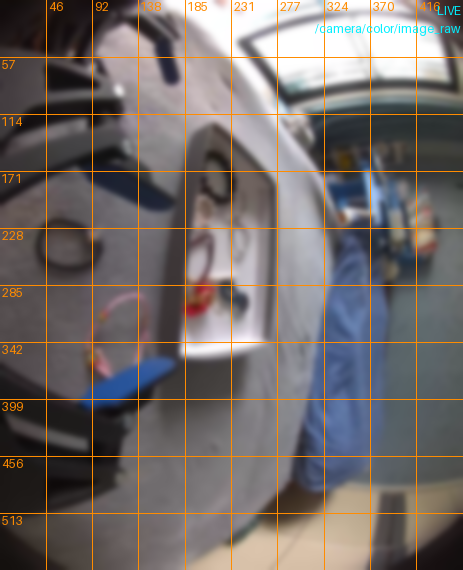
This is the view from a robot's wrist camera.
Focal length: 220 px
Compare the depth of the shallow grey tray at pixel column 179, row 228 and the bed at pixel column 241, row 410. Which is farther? the bed
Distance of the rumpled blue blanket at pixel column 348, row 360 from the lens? 80.0 cm
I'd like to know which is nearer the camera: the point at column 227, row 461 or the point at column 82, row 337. the point at column 82, row 337
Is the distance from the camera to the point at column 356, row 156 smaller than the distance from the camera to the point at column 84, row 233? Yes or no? no
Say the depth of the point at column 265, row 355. 42.2 cm
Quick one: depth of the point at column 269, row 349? 43.8 cm
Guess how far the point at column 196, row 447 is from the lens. 25.5 cm
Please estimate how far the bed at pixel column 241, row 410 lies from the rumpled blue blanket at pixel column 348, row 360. 66.9 cm
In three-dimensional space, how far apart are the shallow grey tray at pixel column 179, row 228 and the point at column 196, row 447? 30.3 cm
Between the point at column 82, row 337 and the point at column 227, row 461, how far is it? 35.5 cm
